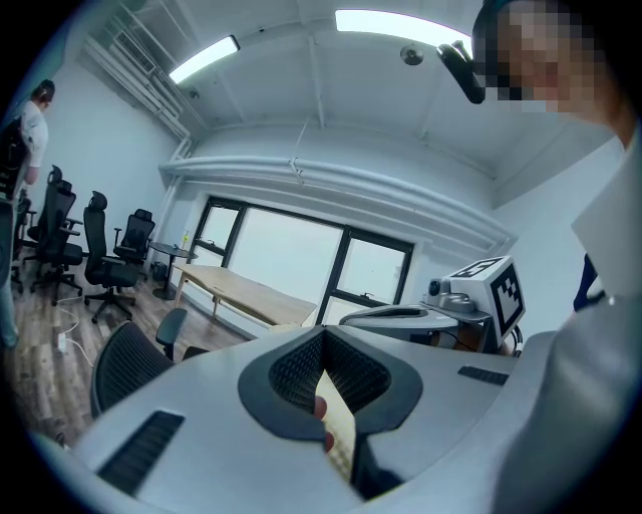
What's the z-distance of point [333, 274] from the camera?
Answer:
Roughly 6.9 feet.
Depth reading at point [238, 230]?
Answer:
Roughly 7.8 feet.
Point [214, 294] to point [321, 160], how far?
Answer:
Roughly 6.7 feet.
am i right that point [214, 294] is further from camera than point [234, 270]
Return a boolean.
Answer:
False
